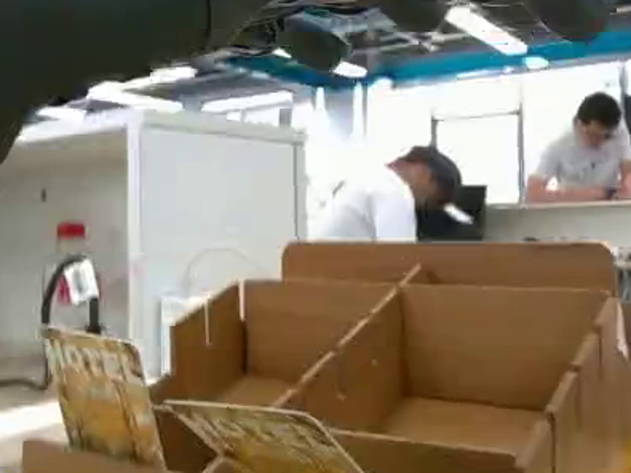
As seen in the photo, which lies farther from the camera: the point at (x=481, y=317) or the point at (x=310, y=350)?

The point at (x=310, y=350)

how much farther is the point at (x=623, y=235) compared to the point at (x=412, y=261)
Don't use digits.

Two hundred twelve centimetres

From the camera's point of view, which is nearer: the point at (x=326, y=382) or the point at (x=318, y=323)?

The point at (x=326, y=382)

